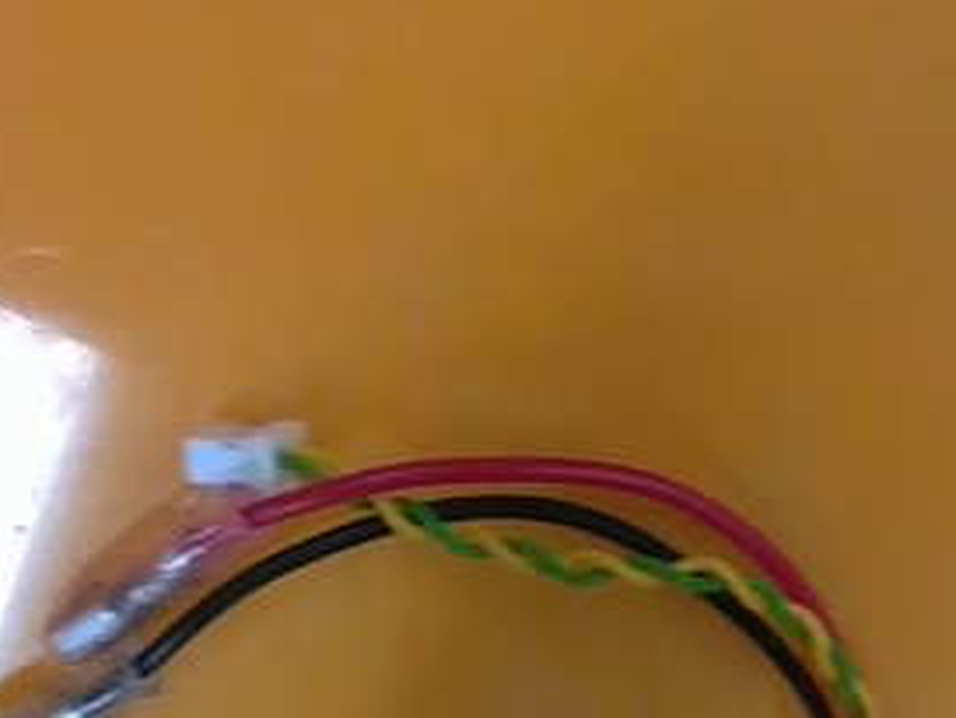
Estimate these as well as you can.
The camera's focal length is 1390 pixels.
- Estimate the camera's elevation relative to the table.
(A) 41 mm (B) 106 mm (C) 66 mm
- (B)
